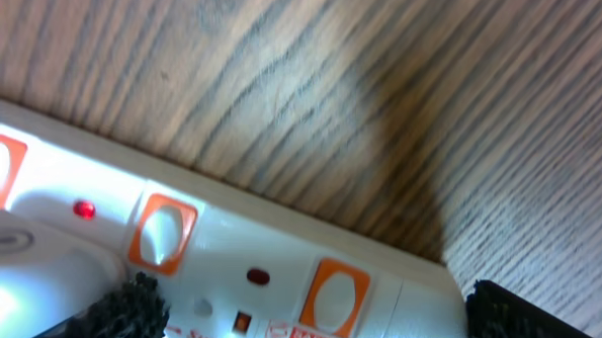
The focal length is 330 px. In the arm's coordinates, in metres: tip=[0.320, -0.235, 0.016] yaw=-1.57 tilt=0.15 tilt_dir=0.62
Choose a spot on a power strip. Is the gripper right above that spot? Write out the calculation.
Power strip: at (284, 287)
Where the gripper would land: (320, 296)
Gap right in the picture ≈ -0.010 m
Gap up in the picture ≈ 0.002 m
Picture right, in the arm's axes = (cos(yaw), sin(yaw)) = (cos(-1.57), sin(-1.57)) = (0.001, -1.000)
Picture up, in the arm's axes = (-sin(yaw), cos(yaw)) = (1.000, 0.001)
Move = gap right × picture right + gap up × picture up = -0.010 × (0.001, -1.000) + 0.002 × (1.000, 0.001) = (0.002, 0.010) m
Target = tip + move = (0.320, -0.235) + (0.002, 0.010) = (0.322, -0.225) m
Length of the move = √(0.002² + 0.010²) = 0.010 m
Lined up (within 0.02 m)? 0.010 < 0.02, so yes
